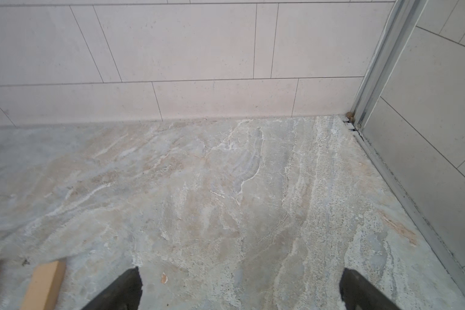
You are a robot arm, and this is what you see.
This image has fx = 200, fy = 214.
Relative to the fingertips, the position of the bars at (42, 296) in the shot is lower.
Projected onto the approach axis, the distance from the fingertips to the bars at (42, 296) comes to 0.08 m.
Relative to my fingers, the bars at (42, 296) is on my left.
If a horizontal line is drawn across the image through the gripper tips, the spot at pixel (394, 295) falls below it.
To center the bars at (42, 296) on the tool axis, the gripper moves 0.21 m to the left and 0.13 m down.
